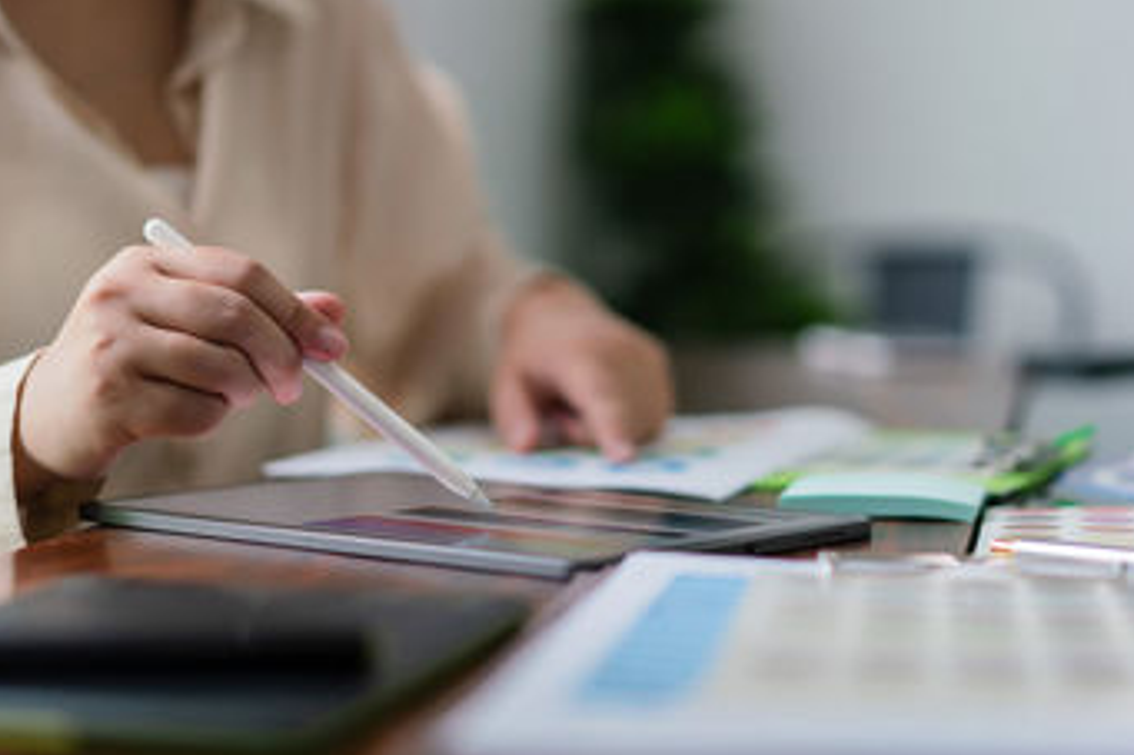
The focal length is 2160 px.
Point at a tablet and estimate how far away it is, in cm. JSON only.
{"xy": [470, 530], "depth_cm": 71.5}
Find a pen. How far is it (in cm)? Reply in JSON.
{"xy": [360, 400], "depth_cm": 75.9}
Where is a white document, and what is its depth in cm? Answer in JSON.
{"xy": [866, 686], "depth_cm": 52.0}
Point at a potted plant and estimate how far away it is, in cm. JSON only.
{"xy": [673, 161], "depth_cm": 340.2}
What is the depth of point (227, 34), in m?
1.078
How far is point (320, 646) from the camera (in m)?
0.534
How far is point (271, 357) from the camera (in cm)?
73.6
